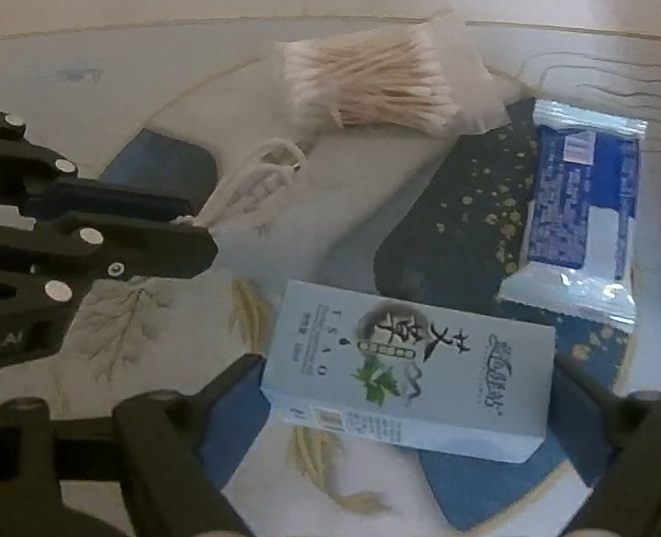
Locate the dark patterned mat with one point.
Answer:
[474,183]

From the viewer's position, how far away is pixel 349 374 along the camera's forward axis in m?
0.13

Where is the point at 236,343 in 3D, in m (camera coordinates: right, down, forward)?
(-0.034, 0.027, 0.222)

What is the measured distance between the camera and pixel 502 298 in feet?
0.66

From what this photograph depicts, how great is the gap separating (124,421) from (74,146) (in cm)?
24.6

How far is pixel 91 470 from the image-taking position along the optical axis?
92 millimetres

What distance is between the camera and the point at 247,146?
0.924ft

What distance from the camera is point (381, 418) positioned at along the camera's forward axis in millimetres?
126

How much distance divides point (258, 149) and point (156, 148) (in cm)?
5.1

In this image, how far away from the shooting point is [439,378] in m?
0.13

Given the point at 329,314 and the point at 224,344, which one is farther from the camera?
the point at 224,344

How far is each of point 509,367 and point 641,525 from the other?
66mm

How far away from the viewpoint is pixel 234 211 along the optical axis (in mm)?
256

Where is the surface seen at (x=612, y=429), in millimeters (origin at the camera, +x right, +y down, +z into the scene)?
(46, 28, 95)

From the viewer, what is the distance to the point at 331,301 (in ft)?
0.45

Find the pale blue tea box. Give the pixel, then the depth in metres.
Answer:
(411, 369), 0.128 metres

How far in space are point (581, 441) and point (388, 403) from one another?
0.128 ft
